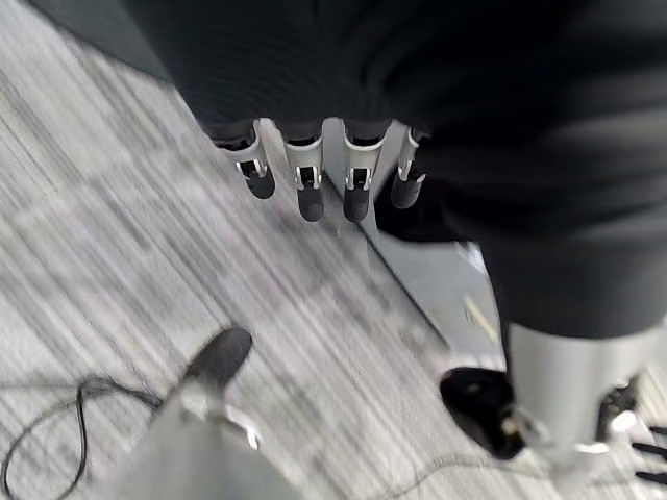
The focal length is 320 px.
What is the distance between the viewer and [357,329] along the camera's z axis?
1.994 ft

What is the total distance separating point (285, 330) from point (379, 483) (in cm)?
31.3

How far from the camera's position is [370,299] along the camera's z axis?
0.632m

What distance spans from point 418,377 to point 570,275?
24.43 inches

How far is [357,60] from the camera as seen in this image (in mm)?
60

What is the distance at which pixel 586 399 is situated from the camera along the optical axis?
0.089m

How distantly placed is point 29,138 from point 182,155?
0.194 meters

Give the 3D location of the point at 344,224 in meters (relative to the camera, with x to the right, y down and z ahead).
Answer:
(0.004, -0.086, 0.646)

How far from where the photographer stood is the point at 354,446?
56.4cm

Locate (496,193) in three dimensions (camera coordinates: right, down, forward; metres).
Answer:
(0.030, -0.015, 0.064)

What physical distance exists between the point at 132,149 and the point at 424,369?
2.091 ft

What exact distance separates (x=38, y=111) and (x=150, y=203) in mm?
191

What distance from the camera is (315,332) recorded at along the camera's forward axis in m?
0.573

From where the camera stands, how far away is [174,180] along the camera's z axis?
527 mm

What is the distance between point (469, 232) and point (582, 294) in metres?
0.025

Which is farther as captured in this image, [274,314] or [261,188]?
[274,314]

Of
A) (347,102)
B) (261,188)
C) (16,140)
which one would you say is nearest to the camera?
(347,102)

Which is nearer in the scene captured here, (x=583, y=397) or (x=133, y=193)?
(x=583, y=397)

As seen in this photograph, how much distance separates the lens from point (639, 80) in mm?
43

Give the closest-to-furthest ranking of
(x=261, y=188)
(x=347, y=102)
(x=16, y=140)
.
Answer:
(x=347, y=102) → (x=261, y=188) → (x=16, y=140)

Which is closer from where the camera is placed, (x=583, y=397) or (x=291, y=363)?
(x=583, y=397)

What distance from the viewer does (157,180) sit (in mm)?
517

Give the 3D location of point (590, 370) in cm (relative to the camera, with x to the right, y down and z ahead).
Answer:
(6.1, 2.5, 8.1)
